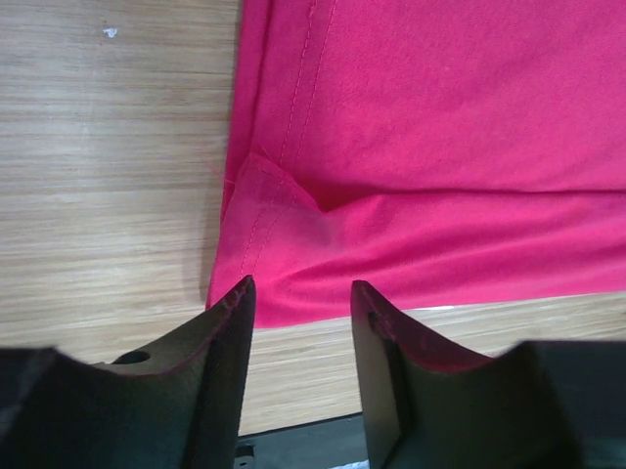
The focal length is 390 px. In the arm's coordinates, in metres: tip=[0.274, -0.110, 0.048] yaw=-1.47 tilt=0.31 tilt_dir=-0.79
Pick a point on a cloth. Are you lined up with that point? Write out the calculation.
Cloth: at (426, 149)
Where the gripper would land: (290, 239)
Gap right in the image: about 0.064 m
Gap up in the image: about 0.034 m
Image right, in the arm's axes = (cos(yaw), sin(yaw)) = (cos(-1.47), sin(-1.47)) = (0.101, -0.995)
Image up, in the arm's axes = (-sin(yaw), cos(yaw)) = (0.995, 0.101)
Move = gap right * image right + gap up * image up = 0.064 * (0.101, -0.995) + 0.034 * (0.995, 0.101) = (0.040, -0.060) m
New position = tip + move = (0.274, -0.110) + (0.040, -0.060) = (0.314, -0.170) m
Length of the move = sqrt(0.040^2 + (-0.060)^2) = 0.072 m
Lined up (within 0.02 m)? 0.072 >= 0.02, so no
